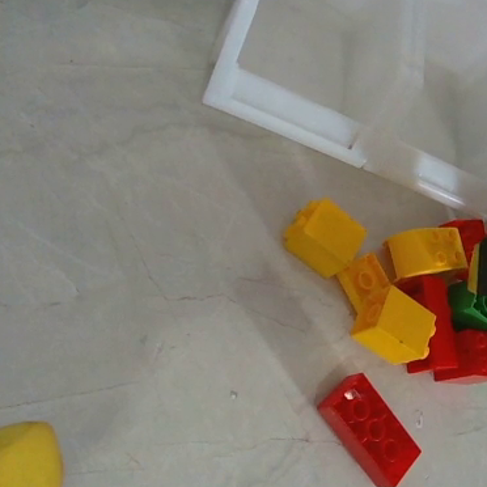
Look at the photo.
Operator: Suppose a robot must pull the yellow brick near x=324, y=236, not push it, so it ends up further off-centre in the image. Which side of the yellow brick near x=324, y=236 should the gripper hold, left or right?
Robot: right
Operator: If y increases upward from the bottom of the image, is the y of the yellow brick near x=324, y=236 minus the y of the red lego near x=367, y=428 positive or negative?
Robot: positive
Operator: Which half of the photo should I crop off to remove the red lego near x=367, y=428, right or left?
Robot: right
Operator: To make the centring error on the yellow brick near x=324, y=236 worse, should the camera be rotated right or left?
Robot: left
